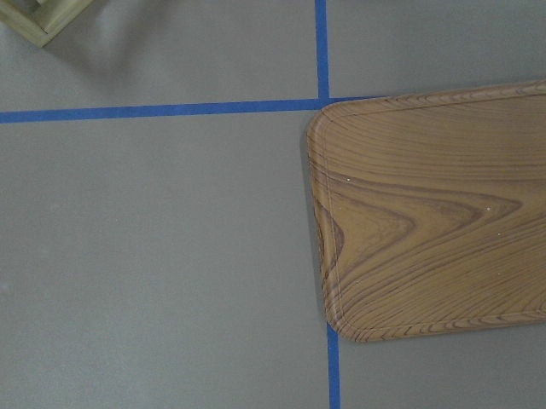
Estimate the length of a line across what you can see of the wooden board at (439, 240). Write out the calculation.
Real size ≈ 21.3 cm
Endpoints: (424, 94), (449, 331)
Apparent size = √((449 - 424)² + (331 - 94)²) = 238 px
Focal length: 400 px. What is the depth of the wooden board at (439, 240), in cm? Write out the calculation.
Depth = focal length · real size / apparent size = 400 · 21.3 / 238 = 35.8 cm
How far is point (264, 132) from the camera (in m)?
0.363
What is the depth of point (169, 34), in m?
0.361
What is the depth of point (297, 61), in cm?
36.1
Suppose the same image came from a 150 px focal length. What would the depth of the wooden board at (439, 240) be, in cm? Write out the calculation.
Depth = focal length · real size / apparent size = 150 · 21.3 / 238 = 13.4 cm
